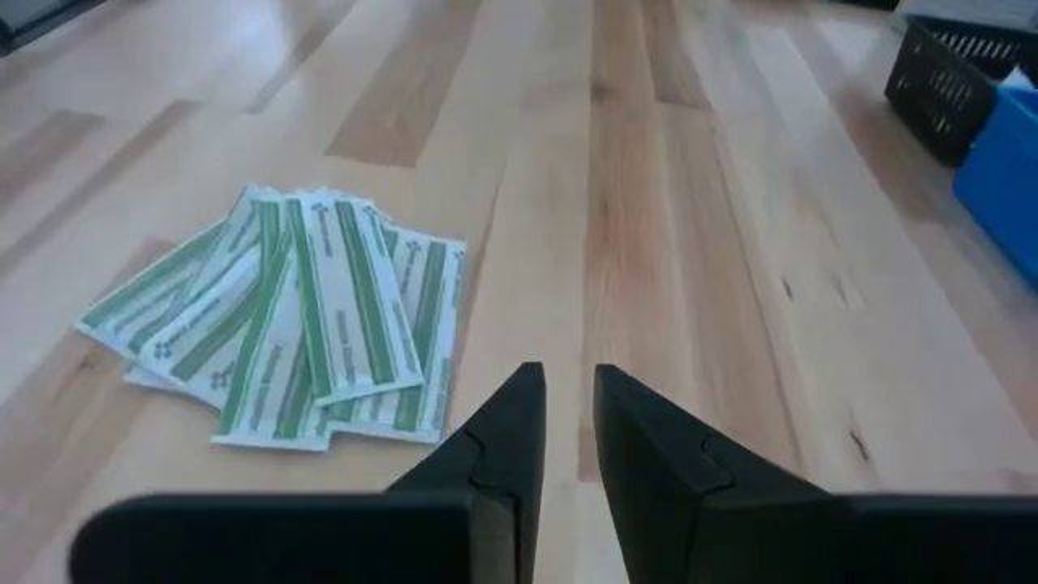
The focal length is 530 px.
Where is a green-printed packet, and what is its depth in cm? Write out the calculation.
Pixel: (362, 354)
Endpoints: (303, 302), (395, 282)
Span in the image = sqrt((395 - 303)^2 + (302 - 282)^2) = 94 px
Actual span: about 3.4 cm
Depth = focal length * actual span / span in the image = 530 * 3.4 / 94 = 19.2 cm
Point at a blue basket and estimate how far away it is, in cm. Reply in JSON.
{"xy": [996, 180], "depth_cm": 28.2}
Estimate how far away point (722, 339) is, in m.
0.214
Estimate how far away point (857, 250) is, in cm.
26.7
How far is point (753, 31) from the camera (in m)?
0.462
